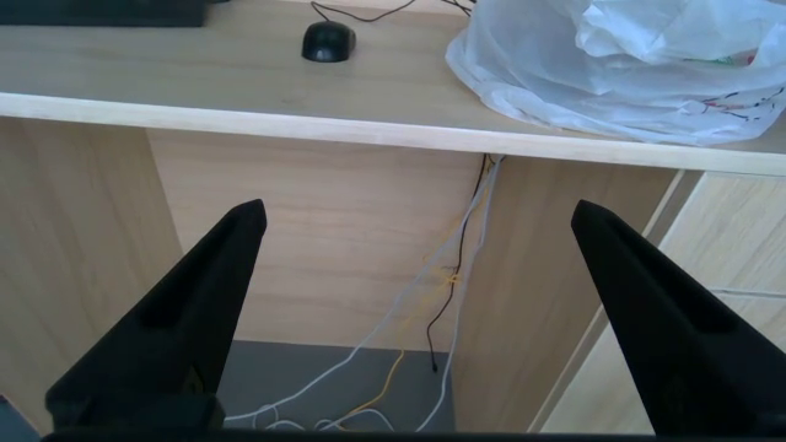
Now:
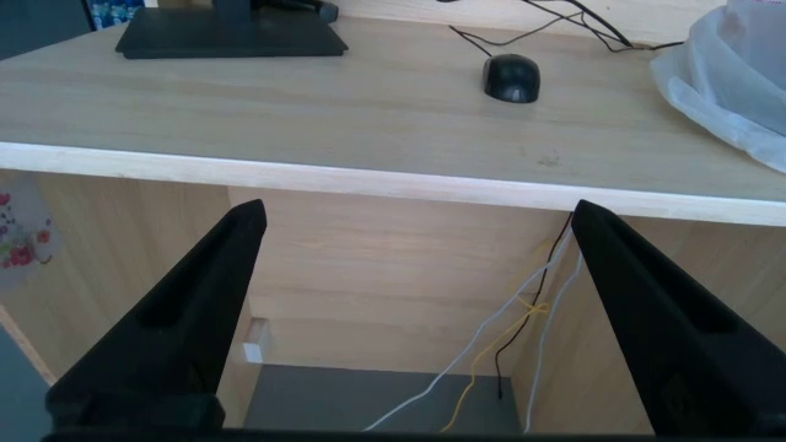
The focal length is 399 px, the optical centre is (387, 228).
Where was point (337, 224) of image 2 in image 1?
[263, 195]
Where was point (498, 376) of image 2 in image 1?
[430, 350]
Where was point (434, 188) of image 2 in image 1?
[174, 115]
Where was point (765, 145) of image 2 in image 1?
[487, 91]
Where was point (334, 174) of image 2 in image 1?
[96, 103]
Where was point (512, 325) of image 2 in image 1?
[440, 300]
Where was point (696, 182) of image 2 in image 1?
[408, 116]
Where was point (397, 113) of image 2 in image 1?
[200, 67]
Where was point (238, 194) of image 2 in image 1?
[168, 164]
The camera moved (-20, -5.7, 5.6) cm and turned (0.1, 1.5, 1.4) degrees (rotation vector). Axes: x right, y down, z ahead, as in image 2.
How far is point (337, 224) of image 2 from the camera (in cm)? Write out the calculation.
Match in image 1: (263, 195)
Lens distortion: small
With the camera's turn undone = (263, 195) rotated by (-0.1, -1.5, -1.4) degrees = (251, 199)
Disparity in x = 251 - 337 = -86 px
Pixels from centre = 251 - 387 = -136 px
Depth = (focal length · move right - pixels from centre · move ahead) / disparity = (399 · (-20) - (-136) · 5.6) / (-86) = (-7980 - (-761.6)) / (-86) = -7218.4 / (-86) = 83.9 cm
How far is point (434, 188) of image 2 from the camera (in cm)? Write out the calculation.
Match in image 1: (174, 115)
Lens distortion: small
With the camera's turn undone = (174, 115) rotated by (-0.1, -1.5, -1.4) degrees = (158, 120)
Disparity in x = 158 - 434 = -276 px
Pixels from centre = 158 - 387 = -229 px
Depth = (focal length · move right - pixels from centre · move ahead) / disparity = (399 · (-20) - (-229) · 5.6) / (-276) = (-7980 - (-1282.4)) / (-276) = -6697.6 / (-276) = 24.3 cm
